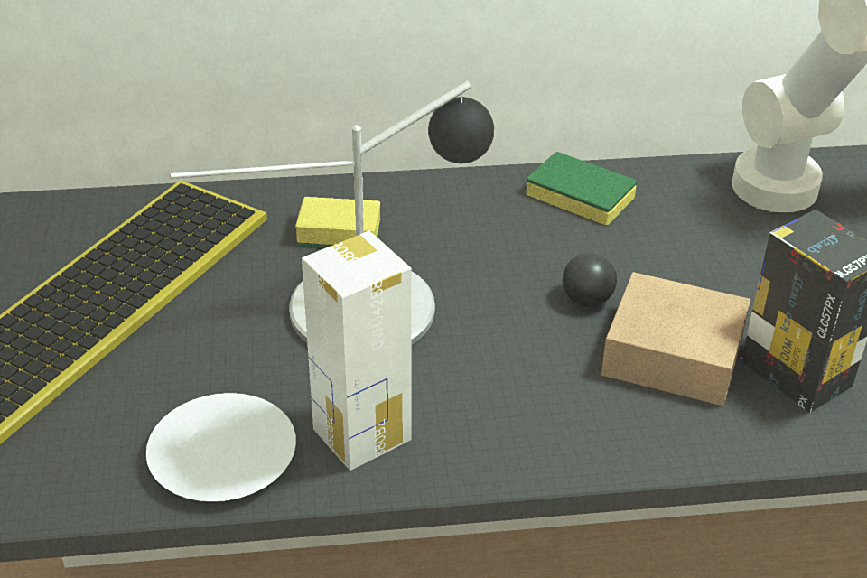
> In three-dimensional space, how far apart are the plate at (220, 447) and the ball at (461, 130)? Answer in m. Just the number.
0.38
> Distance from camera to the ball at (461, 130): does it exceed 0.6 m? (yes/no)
yes
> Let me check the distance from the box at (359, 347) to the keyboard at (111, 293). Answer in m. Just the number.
0.39
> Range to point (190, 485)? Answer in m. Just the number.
1.16
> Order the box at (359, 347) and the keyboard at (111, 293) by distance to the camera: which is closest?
box
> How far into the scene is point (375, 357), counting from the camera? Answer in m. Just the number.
1.12
